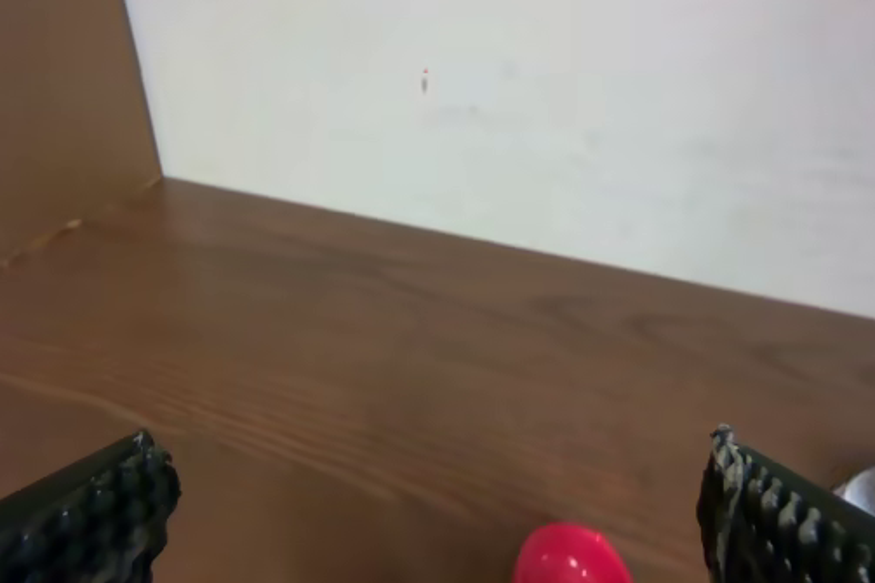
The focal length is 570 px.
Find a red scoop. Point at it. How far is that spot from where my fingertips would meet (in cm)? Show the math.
Where the fingertips would meet: pixel (437, 475), depth ≈ 9.5 cm
Red scoop: pixel (567, 556), depth ≈ 32.6 cm
Ahead = object depth − fingertip depth = 32.6 − 9.5 = 23.1 cm
Right of the fingertips ≈ 7.3 cm
Down from the fingertips ≈ 12.9 cm
Total distance = √(ahead² + right² + down²) = √(23.1² + 7.3² + 12.9²) = 27.4 cm
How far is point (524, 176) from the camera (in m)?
0.610
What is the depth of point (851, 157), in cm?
51.4
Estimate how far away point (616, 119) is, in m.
0.553
